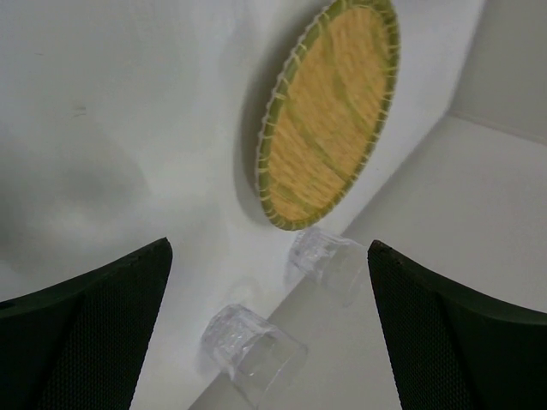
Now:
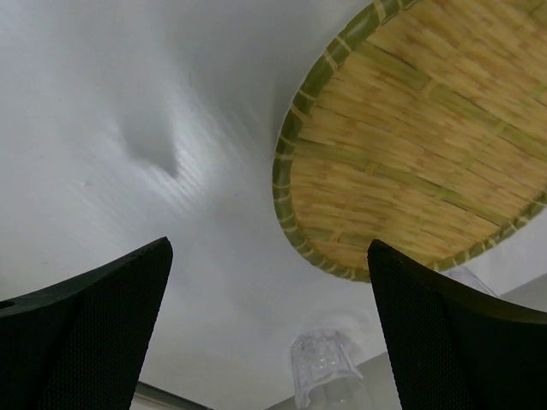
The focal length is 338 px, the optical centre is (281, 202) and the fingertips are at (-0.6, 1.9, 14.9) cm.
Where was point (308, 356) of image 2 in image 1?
[224, 334]
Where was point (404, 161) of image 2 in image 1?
[311, 125]
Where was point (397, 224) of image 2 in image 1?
[302, 179]
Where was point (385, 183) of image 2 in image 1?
[301, 142]
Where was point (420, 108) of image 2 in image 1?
[325, 85]
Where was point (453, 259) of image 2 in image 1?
[327, 208]
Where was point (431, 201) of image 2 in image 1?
[318, 161]
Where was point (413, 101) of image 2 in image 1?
[324, 79]
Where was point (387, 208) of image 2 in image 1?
[299, 164]
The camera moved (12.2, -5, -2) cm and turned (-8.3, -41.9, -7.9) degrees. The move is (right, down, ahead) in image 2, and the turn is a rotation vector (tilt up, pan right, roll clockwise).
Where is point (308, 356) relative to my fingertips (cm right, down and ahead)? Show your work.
In image 1: (224, 334)
Lens distortion: small
Corrected for the turn = (224, 334) rotated by (8.3, 41.9, 7.9) degrees = (473, 302)
Disparity in x = 473 - 308 = 165 px
Pixels from centre = 473 - 281 = 192 px
Depth = (focal length × move right - pixels from centre × move ahead) / disparity = (338 × 12.2 - 192 × (-2)) / 165 = (4123.6 - (-384)) / 165 = 4507.6 / 165 = 27.3 cm
Right of the camera = (x - centre x) × depth / focal length = (308 - 281) × 27.3 / 338 = 2.2 cm
Down from the camera = (y - centre y) × depth / focal length = (356 - 202) × 27.3 / 338 = 12.4 cm
Offset = (right, down, depth) - fingertips = (2.2, 12.4, 27.3) - (-0.6, 1.9, 14.9) = (2.8, 10.5, 12.4) cm
Between the fingers? no
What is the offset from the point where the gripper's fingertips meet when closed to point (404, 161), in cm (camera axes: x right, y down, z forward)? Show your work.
In image 1: (311, 125)
Lens distortion: small
Corrected for the turn = (311, 125) rotated by (8.3, 41.9, 7.9) degrees = (682, 47)
Disparity in x = 682 - 404 = 278 px
Pixels from centre = 682 - 281 = 401 px
Depth = (focal length × move right - pixels from centre × move ahead) / disparity = (338 × 12.2 - 401 × (-2)) / 278 = (4123.6 - (-802)) / 278 = 4925.6 / 278 = 17.7 cm
Right of the camera = (x - centre x) × depth / focal length = (404 - 281) × 17.7 / 338 = 6.4 cm
Down from the camera = (y - centre y) × depth / focal length = (161 - 202) × 17.7 / 338 = -2.1 cm
Offset = (right, down, depth) - fingertips = (6.4, -2.1, 17.7) - (-0.6, 1.9, 14.9) = (7.0, -4.0, 2.8) cm
Between the fingers? no
